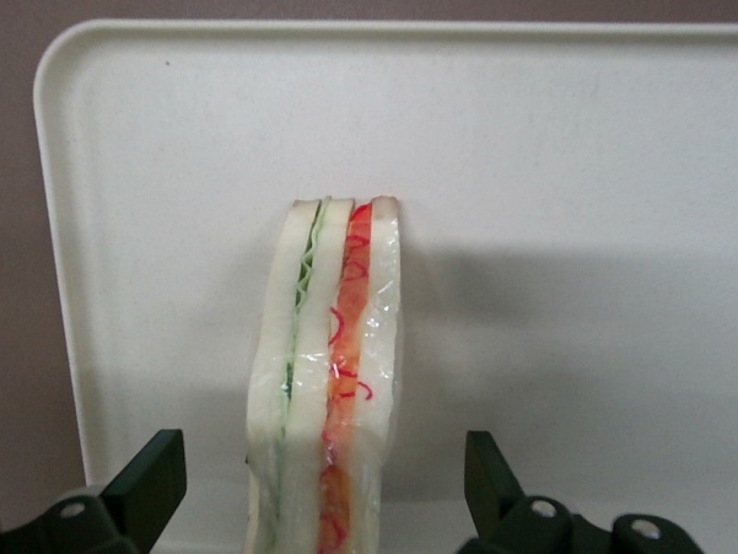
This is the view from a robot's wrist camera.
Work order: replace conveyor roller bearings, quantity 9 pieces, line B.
<question>Say how far the tray at (x=558, y=168) is from the spot at (x=246, y=386).</question>
<answer>about 17.4 cm</answer>
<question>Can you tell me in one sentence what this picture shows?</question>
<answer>A wrapped sandwich with green and red fillings sits on a pale tray, with two dark gripper fingers reaching in from the bottom of the view.</answer>
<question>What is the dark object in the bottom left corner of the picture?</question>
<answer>It is a black gripper finger.</answer>
<question>Along the optical axis, what's the offset from the tray at (x=558, y=168) to the spot at (x=730, y=525)?</question>
<answer>about 3.5 cm</answer>
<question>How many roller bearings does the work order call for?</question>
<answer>9 pieces</answer>
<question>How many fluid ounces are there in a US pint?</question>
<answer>16 fluid ounces</answer>
<question>Which is further off, the spot at (x=566, y=447) or the spot at (x=238, y=85)?</question>
<answer>the spot at (x=566, y=447)</answer>
<question>What's the range from the camera to the spot at (x=262, y=319)?</question>
<answer>about 16.2 cm</answer>
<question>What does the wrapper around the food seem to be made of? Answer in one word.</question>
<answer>Plastic</answer>
